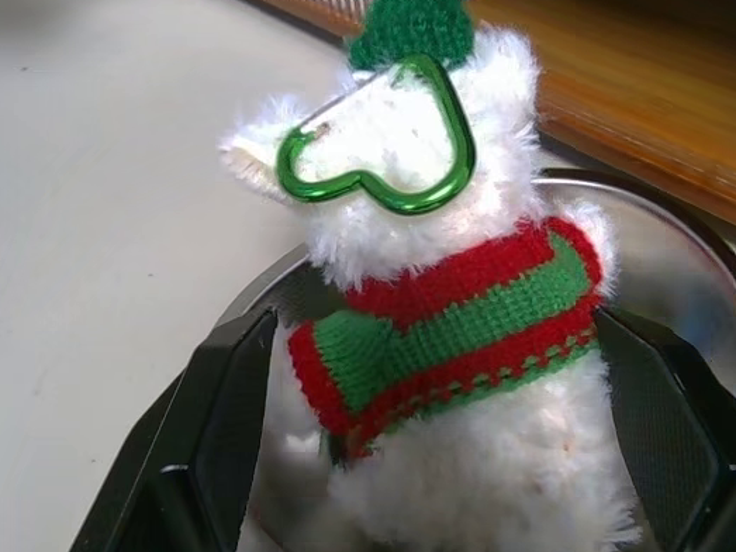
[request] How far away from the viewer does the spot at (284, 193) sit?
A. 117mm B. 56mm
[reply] A.
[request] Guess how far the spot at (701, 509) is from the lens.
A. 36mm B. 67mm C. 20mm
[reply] B.
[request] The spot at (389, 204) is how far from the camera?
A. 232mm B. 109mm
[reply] B.
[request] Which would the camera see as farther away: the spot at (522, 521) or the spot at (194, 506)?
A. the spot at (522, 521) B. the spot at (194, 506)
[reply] A.
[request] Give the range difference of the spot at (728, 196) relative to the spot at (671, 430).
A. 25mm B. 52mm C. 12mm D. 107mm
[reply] D.
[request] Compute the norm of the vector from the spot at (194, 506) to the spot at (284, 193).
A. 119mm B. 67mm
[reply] B.
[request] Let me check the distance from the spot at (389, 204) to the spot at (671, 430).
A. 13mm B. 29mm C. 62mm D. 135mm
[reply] C.
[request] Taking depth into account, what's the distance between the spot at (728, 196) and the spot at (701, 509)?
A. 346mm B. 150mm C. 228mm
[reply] B.
